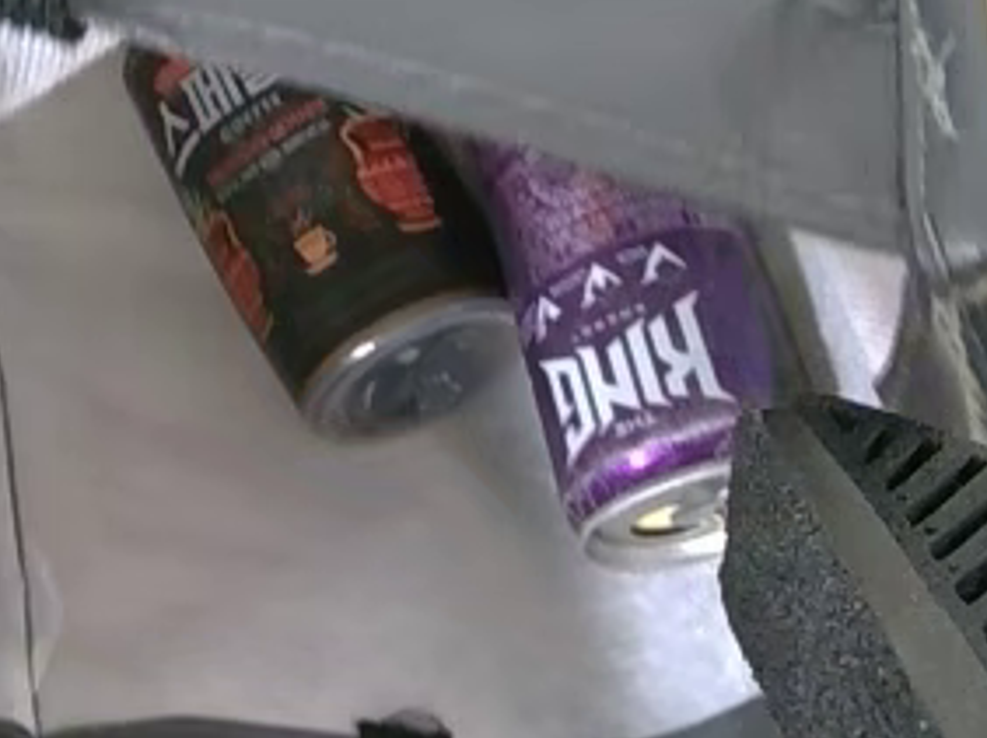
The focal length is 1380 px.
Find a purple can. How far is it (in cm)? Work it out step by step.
Location: (635, 292)
Edge pixels: (529, 367), (762, 303)
Size in pixels = √((762 − 529)² + (367 − 303)²) = 242 px
True size ≈ 5.0 cm
Distance from the camera = focal length × true size ÷ size in pixels = 1380 × 5.0 ÷ 242 = 28.5 cm
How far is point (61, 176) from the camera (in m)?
0.389
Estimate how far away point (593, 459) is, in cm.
28.5
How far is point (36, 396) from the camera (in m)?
0.350
